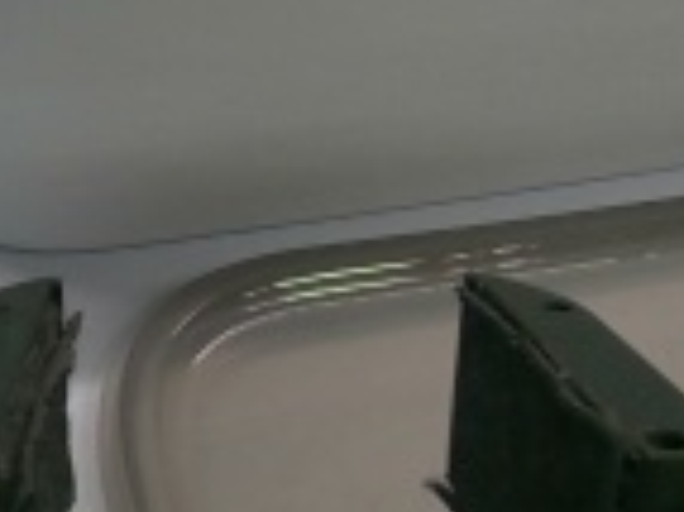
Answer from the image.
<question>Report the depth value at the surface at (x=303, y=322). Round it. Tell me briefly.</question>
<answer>Maybe 18 centimetres.</answer>
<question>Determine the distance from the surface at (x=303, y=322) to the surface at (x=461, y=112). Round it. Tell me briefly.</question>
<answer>The distance is about 4 centimetres.</answer>
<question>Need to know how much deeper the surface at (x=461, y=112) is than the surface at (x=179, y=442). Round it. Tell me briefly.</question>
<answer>The surface at (x=461, y=112) sits 2 centimetres further back.</answer>
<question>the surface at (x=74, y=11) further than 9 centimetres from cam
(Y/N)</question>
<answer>Y</answer>
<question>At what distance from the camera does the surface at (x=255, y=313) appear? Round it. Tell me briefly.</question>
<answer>That's 18 centimetres.</answer>
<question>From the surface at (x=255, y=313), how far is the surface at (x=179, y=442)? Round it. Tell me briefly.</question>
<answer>roughly 3 centimetres</answer>
